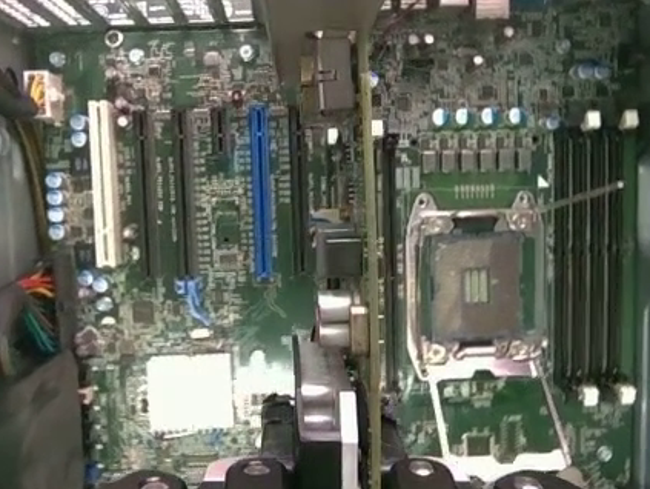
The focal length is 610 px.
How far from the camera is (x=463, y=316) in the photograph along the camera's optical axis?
33.5cm

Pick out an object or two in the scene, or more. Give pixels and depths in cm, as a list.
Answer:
- gpu [337,74]: 12.2 cm

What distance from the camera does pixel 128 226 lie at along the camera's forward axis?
0.316 metres

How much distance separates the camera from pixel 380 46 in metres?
0.321

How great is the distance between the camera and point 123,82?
31.4 centimetres

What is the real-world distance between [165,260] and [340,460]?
9.12 inches

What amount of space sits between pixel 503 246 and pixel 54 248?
242 mm

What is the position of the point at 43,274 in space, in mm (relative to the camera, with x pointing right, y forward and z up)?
(-141, 297, -15)

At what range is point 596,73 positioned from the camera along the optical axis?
0.324m

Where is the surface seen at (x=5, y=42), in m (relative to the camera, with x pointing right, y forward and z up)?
(-0.157, 0.287, 0.100)

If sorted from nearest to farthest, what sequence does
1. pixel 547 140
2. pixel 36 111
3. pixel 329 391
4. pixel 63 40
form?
1. pixel 329 391
2. pixel 36 111
3. pixel 63 40
4. pixel 547 140

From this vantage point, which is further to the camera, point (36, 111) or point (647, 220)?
point (647, 220)

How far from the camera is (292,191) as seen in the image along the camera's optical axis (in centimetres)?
32.3

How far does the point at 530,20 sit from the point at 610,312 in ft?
0.541

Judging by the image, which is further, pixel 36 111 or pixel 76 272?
pixel 76 272

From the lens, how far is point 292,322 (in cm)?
33.0

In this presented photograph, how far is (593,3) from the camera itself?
12.88 inches

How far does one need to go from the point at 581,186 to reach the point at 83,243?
27.0cm
